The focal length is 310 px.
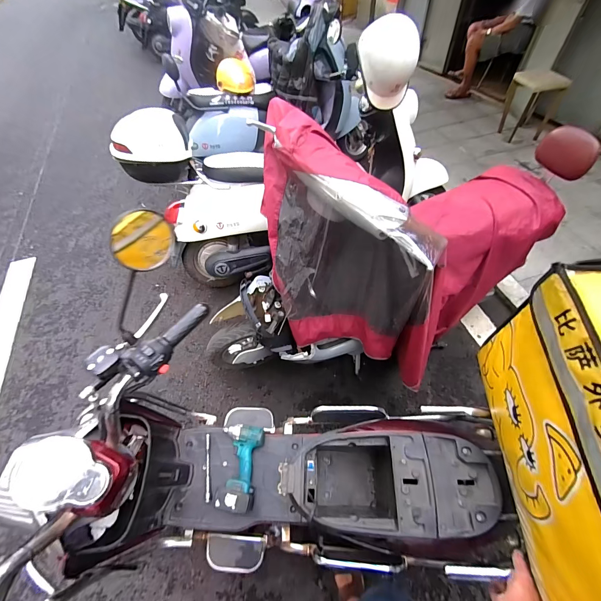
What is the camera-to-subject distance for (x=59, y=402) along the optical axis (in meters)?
1.491

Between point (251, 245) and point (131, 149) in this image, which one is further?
point (251, 245)

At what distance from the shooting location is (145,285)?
188.6 centimetres

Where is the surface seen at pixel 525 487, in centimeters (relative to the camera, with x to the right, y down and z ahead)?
(39.7, 33.0, 54.1)

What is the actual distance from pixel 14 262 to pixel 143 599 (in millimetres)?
2016

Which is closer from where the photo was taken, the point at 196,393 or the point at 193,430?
the point at 193,430

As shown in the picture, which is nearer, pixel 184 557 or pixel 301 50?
pixel 184 557

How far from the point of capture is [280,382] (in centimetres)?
150.3

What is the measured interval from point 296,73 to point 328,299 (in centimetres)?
176.3

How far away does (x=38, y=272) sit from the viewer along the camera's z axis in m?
1.964

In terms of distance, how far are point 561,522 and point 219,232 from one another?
1.472 m

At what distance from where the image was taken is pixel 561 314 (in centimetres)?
44.1

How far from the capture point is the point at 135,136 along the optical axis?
123.5 centimetres

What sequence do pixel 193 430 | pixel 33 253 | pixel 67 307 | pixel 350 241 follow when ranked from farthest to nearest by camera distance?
pixel 33 253 → pixel 67 307 → pixel 193 430 → pixel 350 241

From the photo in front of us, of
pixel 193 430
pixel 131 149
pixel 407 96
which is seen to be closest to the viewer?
pixel 193 430

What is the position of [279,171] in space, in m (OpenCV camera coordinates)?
(-0.060, -0.378, 0.902)

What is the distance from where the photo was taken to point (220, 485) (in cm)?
99.1

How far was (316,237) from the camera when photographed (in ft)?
2.868

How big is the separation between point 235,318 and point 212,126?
4.893ft

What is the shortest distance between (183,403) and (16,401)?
31.51 inches

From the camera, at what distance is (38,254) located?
6.701 feet

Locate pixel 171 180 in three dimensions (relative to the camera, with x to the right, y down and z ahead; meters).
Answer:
(-0.565, -0.524, 1.341)

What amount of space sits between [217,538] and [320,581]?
0.404 m
